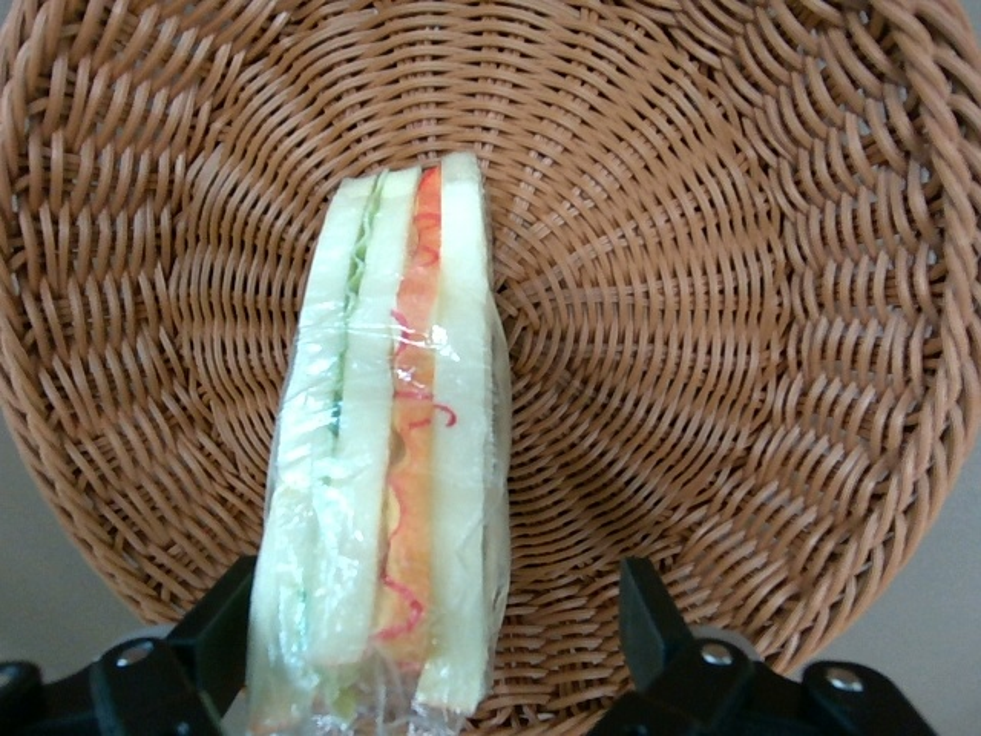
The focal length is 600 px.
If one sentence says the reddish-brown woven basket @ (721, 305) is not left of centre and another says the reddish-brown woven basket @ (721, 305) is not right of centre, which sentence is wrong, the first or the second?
the second
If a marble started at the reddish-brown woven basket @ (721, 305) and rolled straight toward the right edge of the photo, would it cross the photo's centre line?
no
